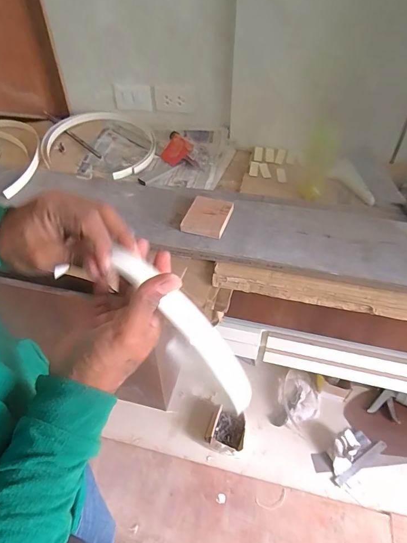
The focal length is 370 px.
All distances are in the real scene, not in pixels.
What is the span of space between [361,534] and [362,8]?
1.55m

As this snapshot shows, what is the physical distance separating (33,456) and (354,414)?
1.32 m

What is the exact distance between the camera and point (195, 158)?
104.8 cm

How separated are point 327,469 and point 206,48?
1.38 m

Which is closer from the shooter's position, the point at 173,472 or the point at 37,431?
the point at 37,431

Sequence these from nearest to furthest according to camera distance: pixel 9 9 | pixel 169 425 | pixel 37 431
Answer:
pixel 37 431 → pixel 9 9 → pixel 169 425

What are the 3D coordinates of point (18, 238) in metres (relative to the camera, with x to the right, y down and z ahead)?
(-0.181, -0.031, 0.349)

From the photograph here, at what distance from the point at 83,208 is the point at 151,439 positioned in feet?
3.71

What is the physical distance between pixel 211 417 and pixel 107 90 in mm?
1157

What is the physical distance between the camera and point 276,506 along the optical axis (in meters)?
1.11

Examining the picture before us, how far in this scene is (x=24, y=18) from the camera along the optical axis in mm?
1064

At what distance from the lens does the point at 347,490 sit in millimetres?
1149

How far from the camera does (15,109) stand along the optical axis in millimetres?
1263

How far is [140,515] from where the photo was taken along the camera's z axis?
1.08m

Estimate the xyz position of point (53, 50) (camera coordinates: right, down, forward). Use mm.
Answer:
(-441, -641, 1101)

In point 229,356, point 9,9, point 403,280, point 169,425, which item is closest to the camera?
point 229,356

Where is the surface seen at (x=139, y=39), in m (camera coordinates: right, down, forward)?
(-0.203, -0.718, 1.193)

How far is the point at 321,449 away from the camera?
1.25m

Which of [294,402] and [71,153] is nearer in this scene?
[71,153]

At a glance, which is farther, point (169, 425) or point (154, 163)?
point (169, 425)

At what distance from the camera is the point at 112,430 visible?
4.154 feet

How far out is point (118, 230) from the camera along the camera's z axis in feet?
1.17

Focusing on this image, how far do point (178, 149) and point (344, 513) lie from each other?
120.8cm
